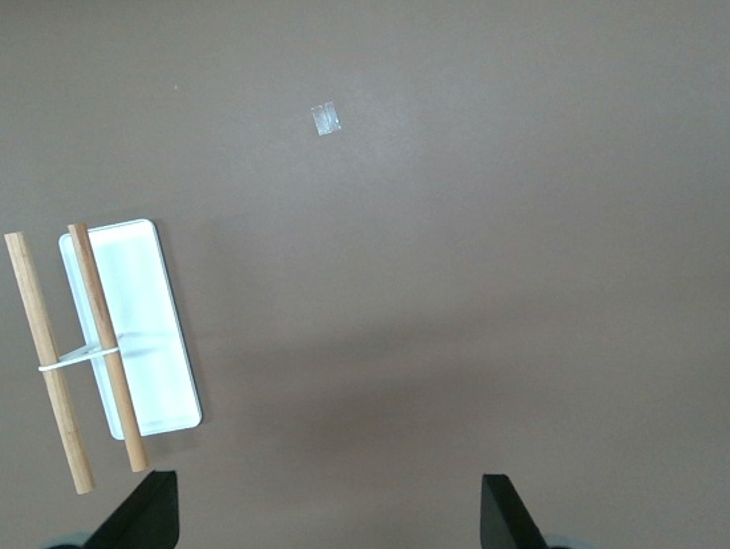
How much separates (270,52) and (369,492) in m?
0.499

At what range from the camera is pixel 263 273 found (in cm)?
56.3

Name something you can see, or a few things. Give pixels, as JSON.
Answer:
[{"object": "tiny clear scrap", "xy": [324, 120]}]

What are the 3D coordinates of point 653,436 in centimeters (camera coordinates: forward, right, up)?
(58.7, 33.4, -18.8)

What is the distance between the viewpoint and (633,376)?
578 millimetres

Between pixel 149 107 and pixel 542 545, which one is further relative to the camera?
pixel 149 107

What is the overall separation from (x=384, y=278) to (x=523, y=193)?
6.88 inches

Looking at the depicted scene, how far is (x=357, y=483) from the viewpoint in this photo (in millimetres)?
595

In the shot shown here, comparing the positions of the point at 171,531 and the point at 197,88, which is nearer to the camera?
the point at 171,531

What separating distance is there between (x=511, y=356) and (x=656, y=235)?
20.4 cm

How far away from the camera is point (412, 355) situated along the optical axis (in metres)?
0.575

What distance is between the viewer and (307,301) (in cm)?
56.7

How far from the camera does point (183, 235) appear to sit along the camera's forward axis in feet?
1.833

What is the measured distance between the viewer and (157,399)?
57.5 centimetres

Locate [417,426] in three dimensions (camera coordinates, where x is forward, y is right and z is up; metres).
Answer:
(0.585, 0.060, -0.174)

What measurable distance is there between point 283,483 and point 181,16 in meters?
0.521

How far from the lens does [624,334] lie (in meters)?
0.572

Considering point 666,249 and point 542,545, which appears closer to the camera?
point 542,545
